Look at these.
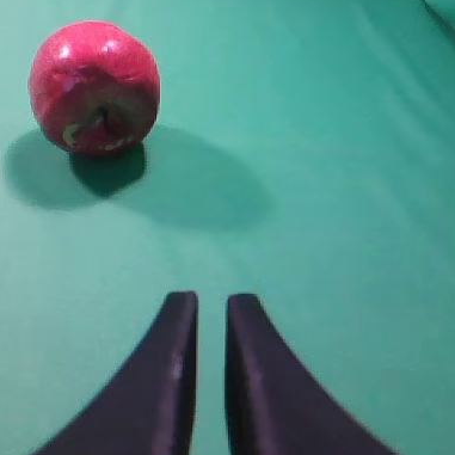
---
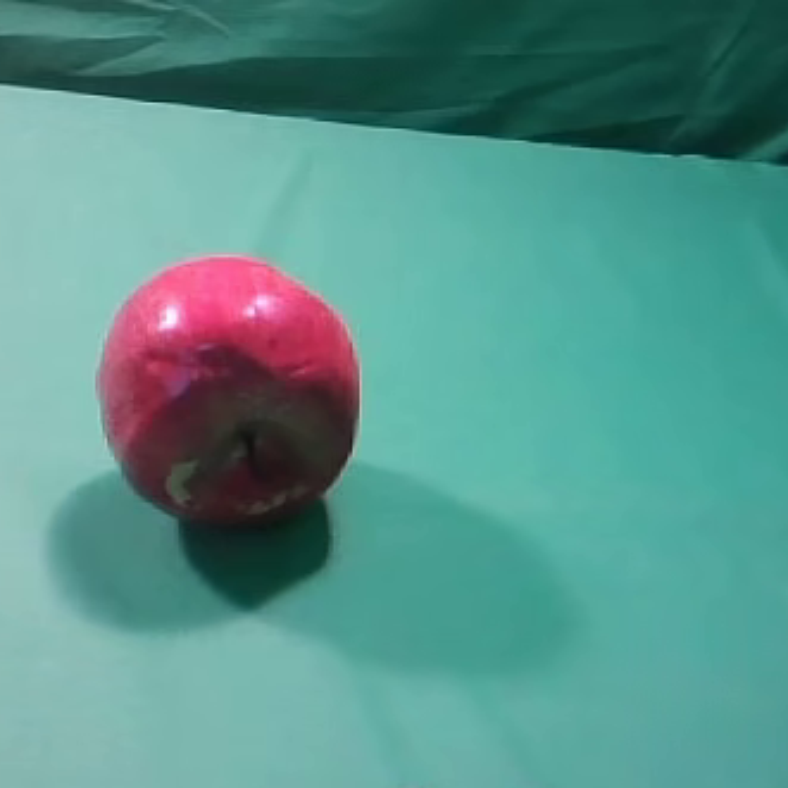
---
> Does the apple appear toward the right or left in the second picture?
Left.
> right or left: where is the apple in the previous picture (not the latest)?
Left.
